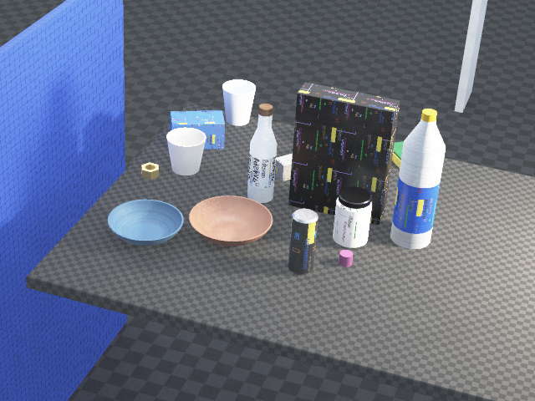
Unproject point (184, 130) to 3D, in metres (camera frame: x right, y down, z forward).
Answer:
(-0.197, -0.165, 2.597)

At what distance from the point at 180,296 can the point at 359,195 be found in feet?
1.455

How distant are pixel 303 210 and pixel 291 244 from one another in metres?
0.075

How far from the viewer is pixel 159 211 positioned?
2.403m

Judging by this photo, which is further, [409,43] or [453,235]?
[409,43]

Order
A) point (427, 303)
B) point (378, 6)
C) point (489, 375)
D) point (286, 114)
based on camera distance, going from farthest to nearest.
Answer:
point (378, 6) > point (286, 114) > point (427, 303) > point (489, 375)

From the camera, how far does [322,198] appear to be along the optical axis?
245.5 cm

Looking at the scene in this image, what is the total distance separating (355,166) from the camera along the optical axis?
238.7cm

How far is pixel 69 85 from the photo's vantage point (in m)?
2.635

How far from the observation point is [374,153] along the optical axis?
92.77 inches

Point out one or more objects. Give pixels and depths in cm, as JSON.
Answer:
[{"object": "cap", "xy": [345, 258], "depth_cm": 228.9}, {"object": "box", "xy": [202, 124], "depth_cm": 265.1}]

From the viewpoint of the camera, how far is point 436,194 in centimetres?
232.2

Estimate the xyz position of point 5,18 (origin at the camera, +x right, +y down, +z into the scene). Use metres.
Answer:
(-1.258, -0.873, 5.265)

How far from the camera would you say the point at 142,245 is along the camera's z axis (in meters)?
2.292

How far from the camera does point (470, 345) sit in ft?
6.904

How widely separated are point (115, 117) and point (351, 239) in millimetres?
893

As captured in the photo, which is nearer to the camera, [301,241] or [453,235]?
[301,241]

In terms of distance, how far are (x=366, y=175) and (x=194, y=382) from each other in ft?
3.445
